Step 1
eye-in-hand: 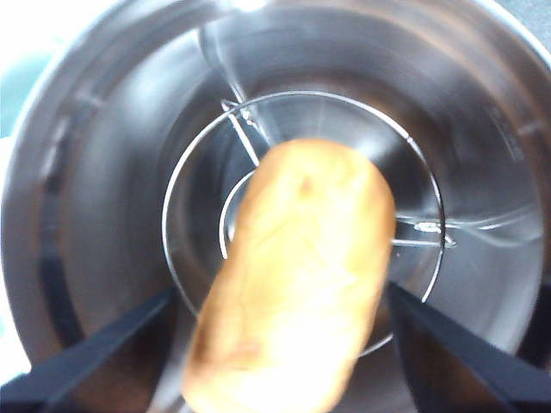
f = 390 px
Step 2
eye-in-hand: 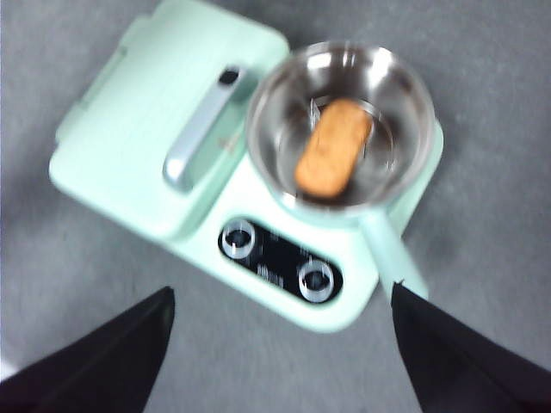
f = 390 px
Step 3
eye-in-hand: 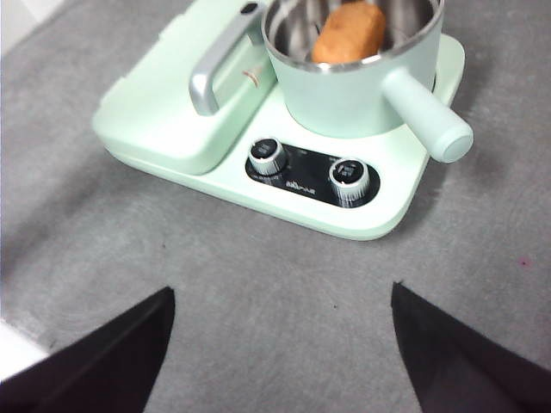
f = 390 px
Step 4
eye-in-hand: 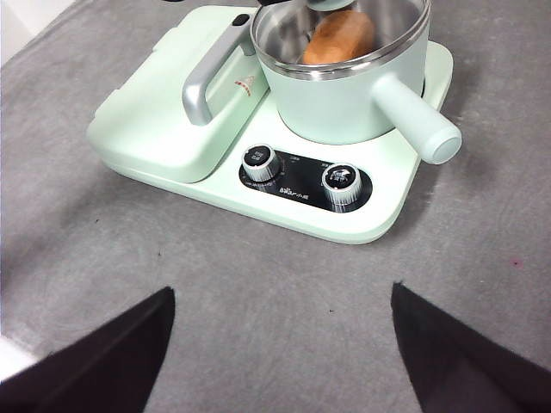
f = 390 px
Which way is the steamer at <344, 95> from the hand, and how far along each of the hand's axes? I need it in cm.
5.1 cm right, 4.0 cm up, 22.8 cm forward
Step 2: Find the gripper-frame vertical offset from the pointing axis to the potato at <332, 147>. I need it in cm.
0.1 cm up
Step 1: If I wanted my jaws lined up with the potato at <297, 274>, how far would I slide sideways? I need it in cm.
0.3 cm right
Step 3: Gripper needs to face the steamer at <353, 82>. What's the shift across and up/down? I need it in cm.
5.6 cm right, 5.2 cm up
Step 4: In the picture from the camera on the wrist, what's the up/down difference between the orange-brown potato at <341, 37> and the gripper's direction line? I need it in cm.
8.6 cm up
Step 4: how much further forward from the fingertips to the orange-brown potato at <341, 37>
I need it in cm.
26.1 cm
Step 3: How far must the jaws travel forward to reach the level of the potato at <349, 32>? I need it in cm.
25.2 cm
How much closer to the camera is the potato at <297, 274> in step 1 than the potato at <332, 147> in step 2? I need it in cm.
21.7 cm
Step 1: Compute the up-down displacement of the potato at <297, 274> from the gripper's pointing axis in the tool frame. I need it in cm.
1.8 cm up
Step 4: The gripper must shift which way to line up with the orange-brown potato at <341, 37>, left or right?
Right
